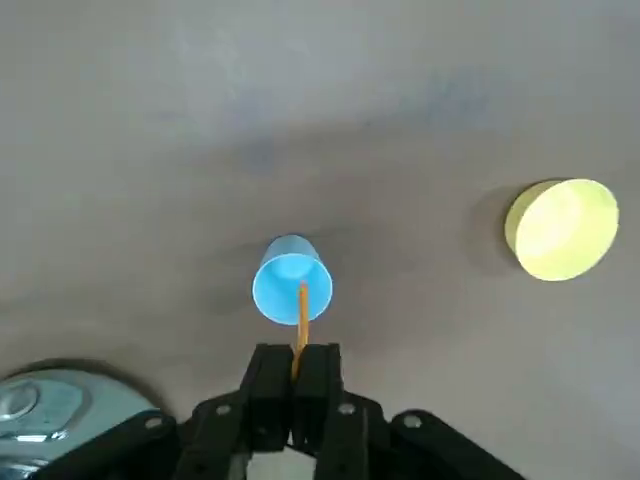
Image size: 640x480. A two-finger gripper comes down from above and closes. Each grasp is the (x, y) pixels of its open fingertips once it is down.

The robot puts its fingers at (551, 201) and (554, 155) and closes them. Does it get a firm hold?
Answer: Yes

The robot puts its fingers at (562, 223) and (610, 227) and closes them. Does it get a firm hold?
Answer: Yes

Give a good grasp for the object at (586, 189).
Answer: [[517, 274], [537, 243]]

